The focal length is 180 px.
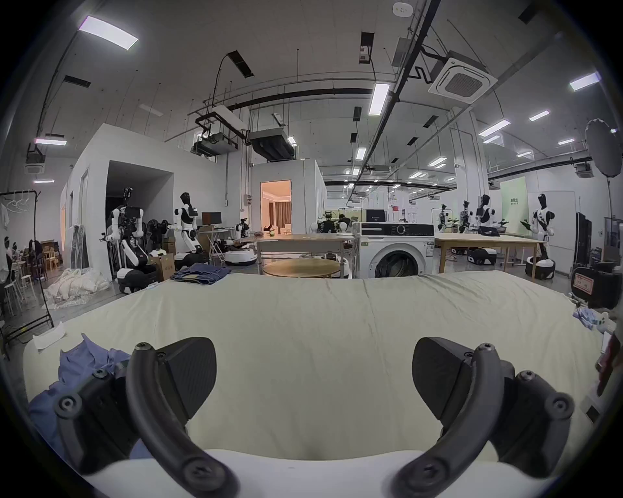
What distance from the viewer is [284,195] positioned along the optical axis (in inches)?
261.68

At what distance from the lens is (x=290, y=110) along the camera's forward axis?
5.623 m

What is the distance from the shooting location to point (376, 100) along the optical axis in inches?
112.81

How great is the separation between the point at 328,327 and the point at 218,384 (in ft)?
0.980

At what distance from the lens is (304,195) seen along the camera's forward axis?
6.120 meters

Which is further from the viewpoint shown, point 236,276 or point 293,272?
point 293,272

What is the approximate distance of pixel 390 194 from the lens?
7426mm

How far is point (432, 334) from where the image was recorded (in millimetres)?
363

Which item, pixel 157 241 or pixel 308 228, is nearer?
pixel 157 241

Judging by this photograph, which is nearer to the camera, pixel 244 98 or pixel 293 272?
pixel 293 272

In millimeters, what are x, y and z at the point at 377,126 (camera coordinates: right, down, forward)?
(2890, -5453, 6669)

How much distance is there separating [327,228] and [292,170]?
4.253 metres

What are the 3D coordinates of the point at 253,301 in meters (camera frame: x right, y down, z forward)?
(-0.203, 0.182, 0.610)

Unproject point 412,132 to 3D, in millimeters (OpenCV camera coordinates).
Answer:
(4727, -5484, 6675)

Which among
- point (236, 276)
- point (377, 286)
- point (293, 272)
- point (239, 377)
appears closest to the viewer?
point (239, 377)

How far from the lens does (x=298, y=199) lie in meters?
6.152

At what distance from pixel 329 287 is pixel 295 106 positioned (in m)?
7.158

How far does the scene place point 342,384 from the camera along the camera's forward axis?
25.9 centimetres

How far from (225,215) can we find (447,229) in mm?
7678

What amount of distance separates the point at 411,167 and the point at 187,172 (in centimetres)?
899.3

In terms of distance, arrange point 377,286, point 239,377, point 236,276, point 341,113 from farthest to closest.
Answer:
1. point 341,113
2. point 236,276
3. point 377,286
4. point 239,377

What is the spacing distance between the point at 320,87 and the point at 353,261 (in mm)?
5299

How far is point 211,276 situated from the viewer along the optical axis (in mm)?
794
